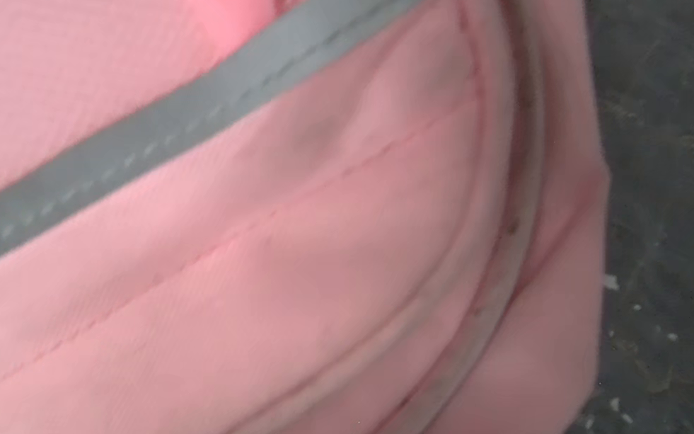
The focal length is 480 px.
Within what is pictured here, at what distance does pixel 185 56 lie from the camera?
7.2 centimetres

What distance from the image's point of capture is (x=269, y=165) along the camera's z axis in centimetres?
8.1

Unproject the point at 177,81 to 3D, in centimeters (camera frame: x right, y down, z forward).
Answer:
(-2.6, -1.9, 7.1)

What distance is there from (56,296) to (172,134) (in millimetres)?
31

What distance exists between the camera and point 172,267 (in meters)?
0.08

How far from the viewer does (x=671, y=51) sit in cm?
20.6

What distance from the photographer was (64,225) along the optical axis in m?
0.06

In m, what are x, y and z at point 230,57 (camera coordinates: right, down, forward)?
(-0.018, -0.022, 0.072)

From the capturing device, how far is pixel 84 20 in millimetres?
65

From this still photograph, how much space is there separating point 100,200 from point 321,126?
0.125ft

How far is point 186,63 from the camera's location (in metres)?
0.07

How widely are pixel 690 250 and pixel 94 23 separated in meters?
0.20

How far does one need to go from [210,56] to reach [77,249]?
0.113 ft

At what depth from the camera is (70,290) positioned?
2.70 inches

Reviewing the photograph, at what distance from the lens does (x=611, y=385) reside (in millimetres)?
185

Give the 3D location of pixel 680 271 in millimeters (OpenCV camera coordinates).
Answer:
(103, 19, 196)

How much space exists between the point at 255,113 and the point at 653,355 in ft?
0.56
